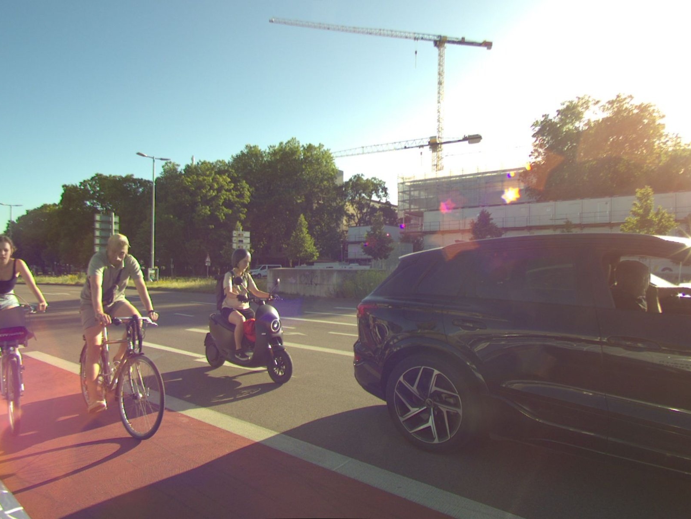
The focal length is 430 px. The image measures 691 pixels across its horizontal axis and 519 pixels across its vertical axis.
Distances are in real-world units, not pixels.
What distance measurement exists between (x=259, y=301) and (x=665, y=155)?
55.3 metres

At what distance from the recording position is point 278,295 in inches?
224

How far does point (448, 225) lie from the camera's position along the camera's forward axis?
2092 inches

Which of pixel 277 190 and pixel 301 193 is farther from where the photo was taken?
pixel 301 193

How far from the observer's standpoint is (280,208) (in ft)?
239

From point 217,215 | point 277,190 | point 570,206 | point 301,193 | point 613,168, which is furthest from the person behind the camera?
point 301,193

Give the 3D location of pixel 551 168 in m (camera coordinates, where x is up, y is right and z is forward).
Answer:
(10.87, 25.08, 54.51)

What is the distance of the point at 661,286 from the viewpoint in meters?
3.44

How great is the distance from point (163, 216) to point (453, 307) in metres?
64.4

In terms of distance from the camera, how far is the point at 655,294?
3.41m

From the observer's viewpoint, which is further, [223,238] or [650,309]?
[223,238]

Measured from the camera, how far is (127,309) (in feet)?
13.8

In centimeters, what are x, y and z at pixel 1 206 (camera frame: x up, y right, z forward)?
(577, -3847, 4577)

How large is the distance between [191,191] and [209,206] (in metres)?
5.10

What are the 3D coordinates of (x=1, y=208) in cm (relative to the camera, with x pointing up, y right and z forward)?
(550, -3853, 4600)

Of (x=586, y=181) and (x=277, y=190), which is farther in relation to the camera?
(x=277, y=190)

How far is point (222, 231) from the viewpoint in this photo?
63265 millimetres

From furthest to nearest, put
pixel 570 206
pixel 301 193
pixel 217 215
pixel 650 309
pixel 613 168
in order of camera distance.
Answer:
pixel 301 193, pixel 217 215, pixel 613 168, pixel 570 206, pixel 650 309

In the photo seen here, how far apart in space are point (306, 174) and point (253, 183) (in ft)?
39.1

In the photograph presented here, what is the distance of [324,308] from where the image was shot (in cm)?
1407

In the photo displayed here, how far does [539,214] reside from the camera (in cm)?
4721

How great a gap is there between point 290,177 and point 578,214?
48.5 meters

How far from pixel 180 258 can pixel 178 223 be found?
5130mm
